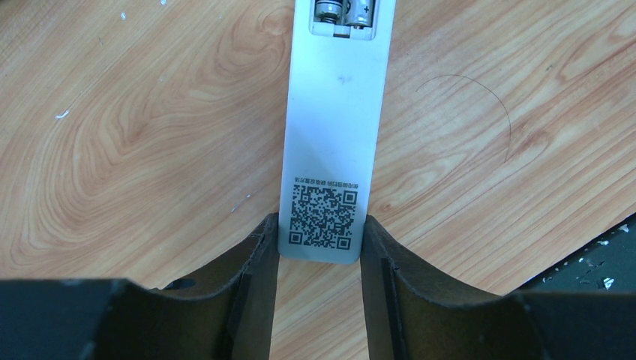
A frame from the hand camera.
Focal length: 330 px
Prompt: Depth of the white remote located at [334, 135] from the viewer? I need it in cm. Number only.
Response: 12.2

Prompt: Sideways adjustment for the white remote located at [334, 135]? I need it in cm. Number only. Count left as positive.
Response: -0.5

